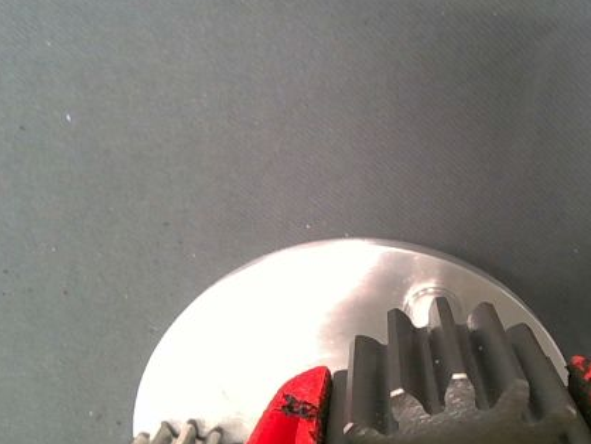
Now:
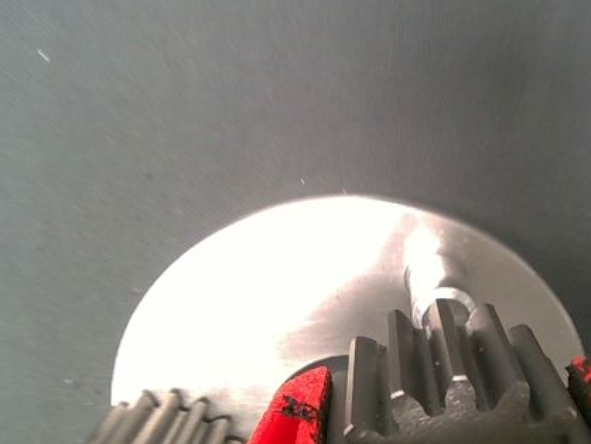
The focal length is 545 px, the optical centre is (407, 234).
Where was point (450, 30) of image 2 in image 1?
[442, 87]
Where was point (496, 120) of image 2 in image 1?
[487, 168]
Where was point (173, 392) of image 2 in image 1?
[190, 423]
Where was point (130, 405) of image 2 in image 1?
[151, 436]
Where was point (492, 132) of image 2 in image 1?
[483, 178]
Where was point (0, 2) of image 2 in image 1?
[30, 71]
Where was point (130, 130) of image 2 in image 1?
[149, 184]
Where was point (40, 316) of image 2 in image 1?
[65, 353]
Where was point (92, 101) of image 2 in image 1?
[113, 157]
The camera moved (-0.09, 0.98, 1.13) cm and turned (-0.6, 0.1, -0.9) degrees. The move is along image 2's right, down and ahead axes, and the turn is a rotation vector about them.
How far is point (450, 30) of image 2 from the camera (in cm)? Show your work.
Same point in image 1: (442, 87)
Lens distortion: small
Corrected for the turn = (442, 87) rotated by (0.6, -0.1, 0.9) degrees = (444, 81)
Shift in y = 81 - 30 = 51 px
Pixels from centre = 81 - 234 = -153 px
Depth = (focal length * move down - pixels from centre * move ahead) / shift = (545 * 0.98 - (-153) * 1.13) / 51 = (534.1 - (-172.89)) / 51 = 706.99 / 51 = 13.9 cm
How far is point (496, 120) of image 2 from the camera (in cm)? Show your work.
Same point in image 1: (487, 168)
Lens distortion: small
Corrected for the turn = (487, 168) rotated by (0.6, -0.1, 0.9) degrees = (487, 163)
Shift in y = 163 - 120 = 43 px
Pixels from centre = 163 - 234 = -71 px
Depth = (focal length * move down - pixels from centre * move ahead) / shift = (545 * 0.98 - (-71) * 1.13) / 43 = (534.1 - (-80.23)) / 43 = 614.33 / 43 = 14.3 cm
